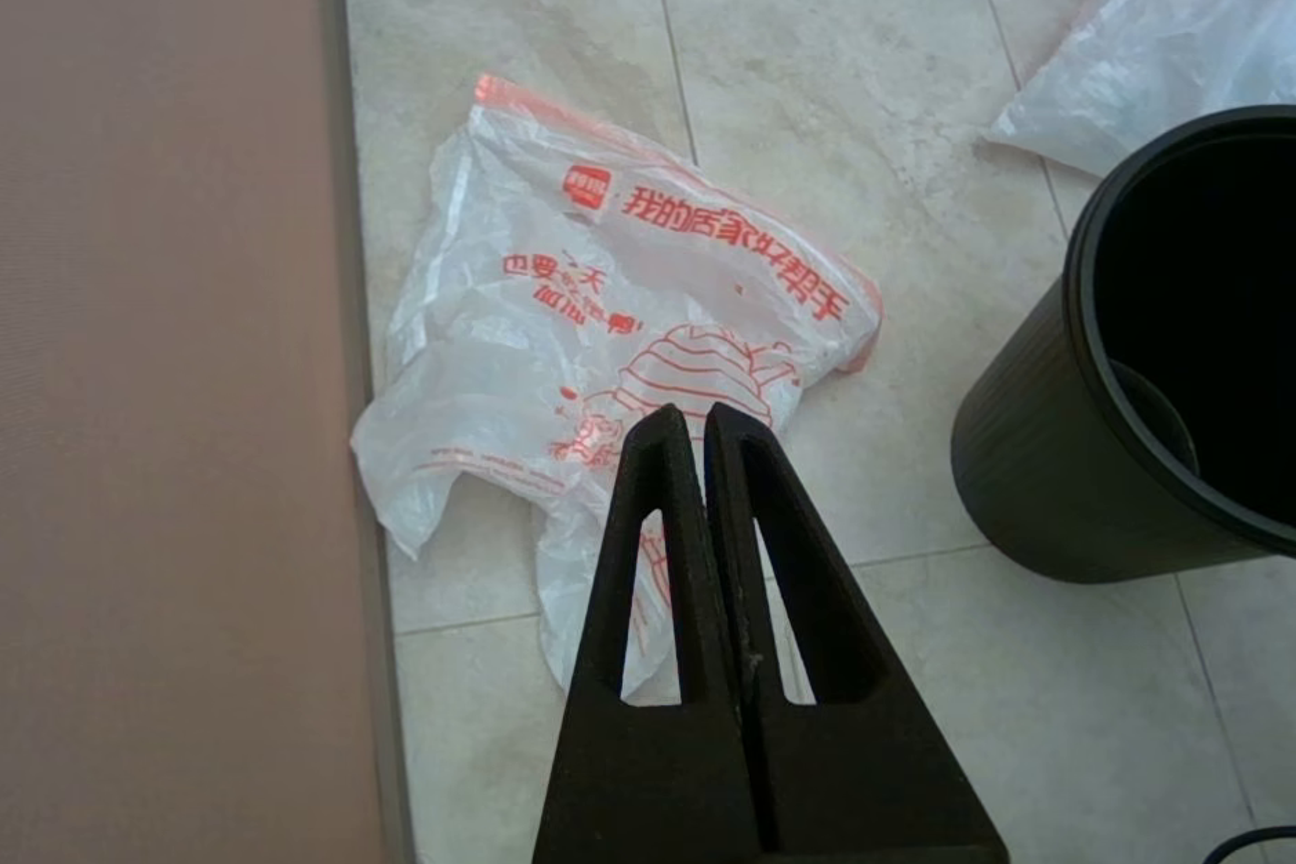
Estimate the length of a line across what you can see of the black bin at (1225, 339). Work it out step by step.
True size: about 24.7 cm
Edges: (1225, 112), (1225, 561)
Apparent size = 561 - 112 = 449 px
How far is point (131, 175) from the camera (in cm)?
43.4
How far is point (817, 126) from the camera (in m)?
0.79
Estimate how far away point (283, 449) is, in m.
0.54
